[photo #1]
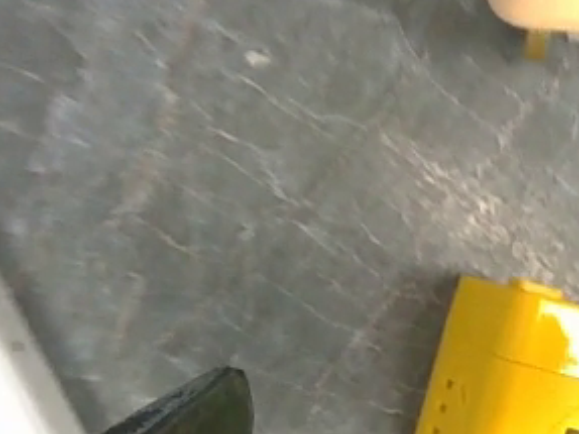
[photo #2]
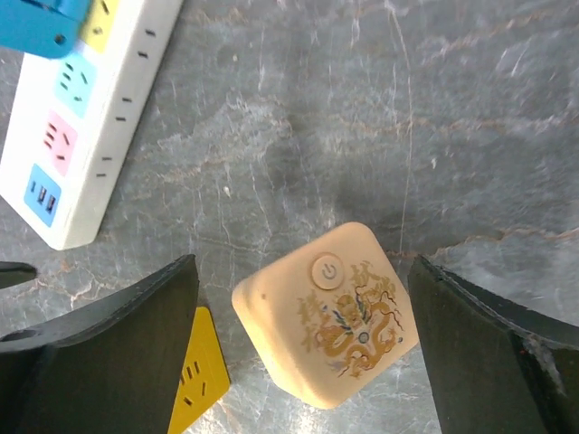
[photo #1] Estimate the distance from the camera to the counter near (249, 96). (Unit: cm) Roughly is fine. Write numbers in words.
twenty-four centimetres

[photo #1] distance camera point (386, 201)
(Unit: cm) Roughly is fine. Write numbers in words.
twenty-four centimetres

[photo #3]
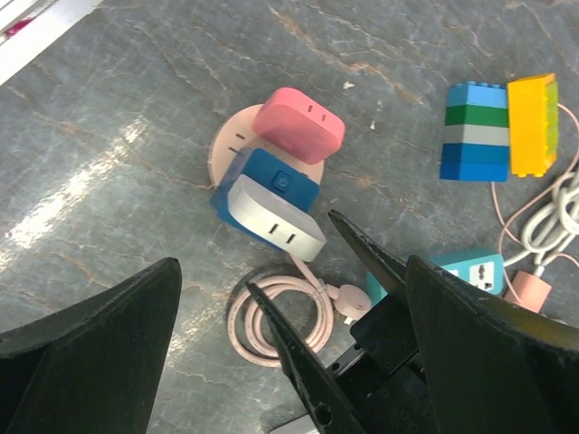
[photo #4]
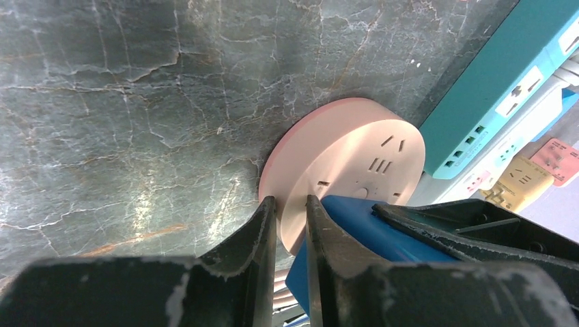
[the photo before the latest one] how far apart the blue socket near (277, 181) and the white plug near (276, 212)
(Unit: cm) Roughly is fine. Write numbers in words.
six centimetres

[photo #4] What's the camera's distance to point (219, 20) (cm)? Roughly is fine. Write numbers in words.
ten centimetres

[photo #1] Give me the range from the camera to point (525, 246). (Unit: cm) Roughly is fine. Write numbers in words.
twenty-four centimetres

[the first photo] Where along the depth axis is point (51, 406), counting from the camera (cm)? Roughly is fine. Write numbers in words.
twenty-two centimetres

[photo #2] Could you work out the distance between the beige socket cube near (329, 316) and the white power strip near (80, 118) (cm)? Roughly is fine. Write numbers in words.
nineteen centimetres

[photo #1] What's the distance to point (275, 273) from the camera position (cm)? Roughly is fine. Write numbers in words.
twenty-four centimetres

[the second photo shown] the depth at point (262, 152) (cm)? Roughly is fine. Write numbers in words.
twenty-two centimetres

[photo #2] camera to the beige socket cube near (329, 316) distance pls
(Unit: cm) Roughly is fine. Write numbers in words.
fourteen centimetres

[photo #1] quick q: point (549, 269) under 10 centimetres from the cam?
no

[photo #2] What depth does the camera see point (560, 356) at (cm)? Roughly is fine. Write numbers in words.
six centimetres

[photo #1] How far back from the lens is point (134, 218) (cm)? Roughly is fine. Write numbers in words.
twenty-four centimetres

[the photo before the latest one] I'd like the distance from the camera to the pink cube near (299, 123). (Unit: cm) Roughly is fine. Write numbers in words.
thirty centimetres

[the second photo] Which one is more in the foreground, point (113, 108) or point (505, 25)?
point (505, 25)

